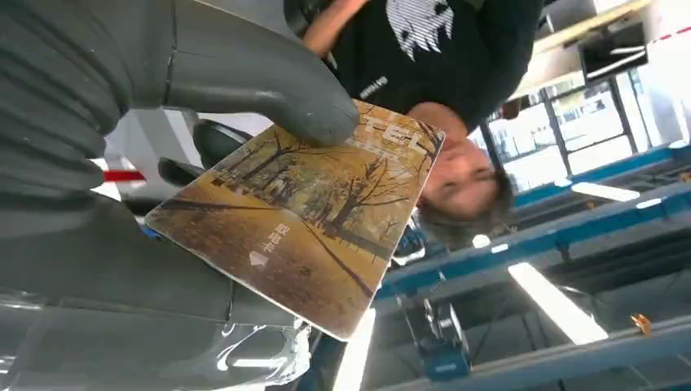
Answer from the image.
**Question:** What's the distance from my viewpoint to the point at (466, 33)?
**Answer:** about 28.6 inches

